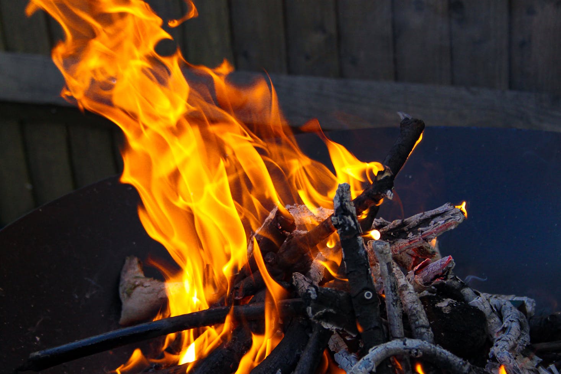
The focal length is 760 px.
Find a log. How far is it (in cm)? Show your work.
Location: (152, 332)
Opposite edges: (20, 368), (300, 301)
Size in the image = √((300 − 20)² + (368 − 301)²) = 288 px
True size ≈ 30.0 cm
Distance = focal length × true size / size in the image = 760 × 30.0 / 288 = 79.2 cm
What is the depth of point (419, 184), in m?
1.067
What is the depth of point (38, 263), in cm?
97.9
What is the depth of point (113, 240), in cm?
104.6
